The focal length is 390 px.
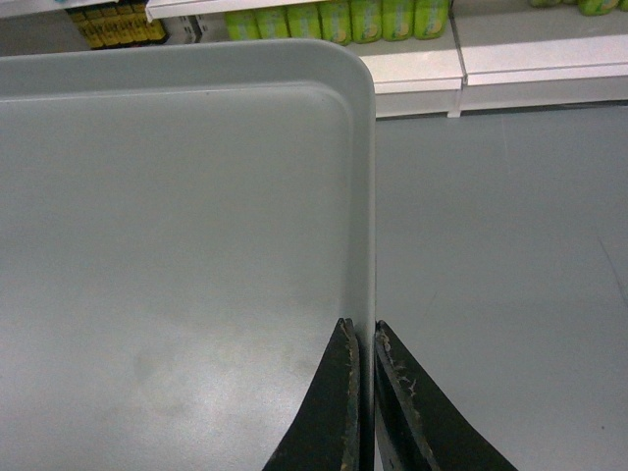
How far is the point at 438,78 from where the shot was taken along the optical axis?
1.13 metres

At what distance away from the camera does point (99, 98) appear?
6.51 inches

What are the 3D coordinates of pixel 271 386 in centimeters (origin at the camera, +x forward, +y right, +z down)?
(10.0, -1.3, 3.7)

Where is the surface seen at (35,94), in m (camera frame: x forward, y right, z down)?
(0.170, -0.124, -0.065)

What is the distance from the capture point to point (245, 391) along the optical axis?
101mm

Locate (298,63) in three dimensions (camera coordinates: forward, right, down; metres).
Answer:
(0.149, -0.008, -0.068)

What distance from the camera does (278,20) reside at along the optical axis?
119.7 cm

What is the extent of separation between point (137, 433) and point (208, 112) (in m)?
0.12

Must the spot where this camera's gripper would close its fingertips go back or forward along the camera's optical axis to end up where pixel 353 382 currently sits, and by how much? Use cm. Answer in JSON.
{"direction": "back", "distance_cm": 2.6}

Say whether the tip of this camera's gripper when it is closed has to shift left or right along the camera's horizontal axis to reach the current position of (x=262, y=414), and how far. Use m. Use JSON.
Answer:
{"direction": "left", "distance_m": 0.024}

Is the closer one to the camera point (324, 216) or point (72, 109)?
point (324, 216)

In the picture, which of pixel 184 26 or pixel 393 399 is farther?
pixel 184 26

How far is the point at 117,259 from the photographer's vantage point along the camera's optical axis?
125 mm

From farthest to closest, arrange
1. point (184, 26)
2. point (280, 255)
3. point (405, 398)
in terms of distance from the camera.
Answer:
point (184, 26), point (280, 255), point (405, 398)

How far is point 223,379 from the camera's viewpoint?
103 mm

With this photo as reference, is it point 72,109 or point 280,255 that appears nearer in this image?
point 280,255

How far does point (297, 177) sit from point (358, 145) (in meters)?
0.02

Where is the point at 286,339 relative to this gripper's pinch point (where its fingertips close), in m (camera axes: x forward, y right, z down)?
(0.005, -0.018, 0.003)

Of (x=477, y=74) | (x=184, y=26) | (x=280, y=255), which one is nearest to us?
(x=280, y=255)

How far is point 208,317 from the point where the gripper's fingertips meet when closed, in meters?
0.04

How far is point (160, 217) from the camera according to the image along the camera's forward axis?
0.13 metres

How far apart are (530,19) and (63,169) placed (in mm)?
1469

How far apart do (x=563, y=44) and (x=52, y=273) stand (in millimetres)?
1411

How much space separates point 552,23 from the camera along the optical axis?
1195 millimetres

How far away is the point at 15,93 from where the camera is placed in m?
0.17

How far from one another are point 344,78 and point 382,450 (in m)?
0.12

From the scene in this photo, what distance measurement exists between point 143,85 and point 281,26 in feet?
3.99
